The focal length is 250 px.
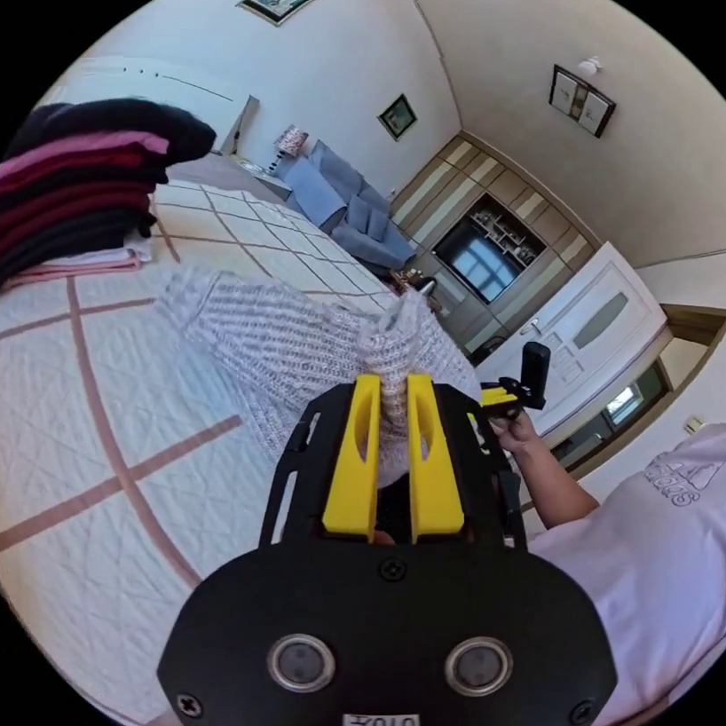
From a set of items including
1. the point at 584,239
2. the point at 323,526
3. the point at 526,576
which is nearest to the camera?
the point at 526,576

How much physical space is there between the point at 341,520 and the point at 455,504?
0.033 meters

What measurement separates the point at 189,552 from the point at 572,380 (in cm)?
257.1

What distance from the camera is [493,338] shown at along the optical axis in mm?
3531

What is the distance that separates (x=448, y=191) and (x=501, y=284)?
70.19 inches

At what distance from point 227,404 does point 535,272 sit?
4.252 meters

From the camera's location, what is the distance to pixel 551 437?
1.896 meters

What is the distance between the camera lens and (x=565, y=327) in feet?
5.686

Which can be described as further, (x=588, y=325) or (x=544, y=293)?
(x=544, y=293)

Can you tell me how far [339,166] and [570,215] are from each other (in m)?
3.461

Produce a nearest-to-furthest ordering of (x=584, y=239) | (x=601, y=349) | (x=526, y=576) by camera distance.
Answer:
(x=526, y=576) < (x=601, y=349) < (x=584, y=239)

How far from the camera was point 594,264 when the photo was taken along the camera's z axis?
149.6 cm

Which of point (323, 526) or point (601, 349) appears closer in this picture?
point (323, 526)

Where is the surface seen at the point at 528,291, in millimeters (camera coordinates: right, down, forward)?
(2512, -1140, 3232)

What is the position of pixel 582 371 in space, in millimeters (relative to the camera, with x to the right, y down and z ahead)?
(1941, 43, 1679)

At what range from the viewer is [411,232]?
12.654 ft

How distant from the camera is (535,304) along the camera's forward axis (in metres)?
3.199

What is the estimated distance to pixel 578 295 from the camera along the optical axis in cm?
163.1

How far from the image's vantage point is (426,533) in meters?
0.056

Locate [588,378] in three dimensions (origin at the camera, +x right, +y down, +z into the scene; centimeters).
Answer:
(199.3, 10.4, 164.2)

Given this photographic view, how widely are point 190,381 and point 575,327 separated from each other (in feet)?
8.283

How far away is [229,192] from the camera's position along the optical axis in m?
0.786
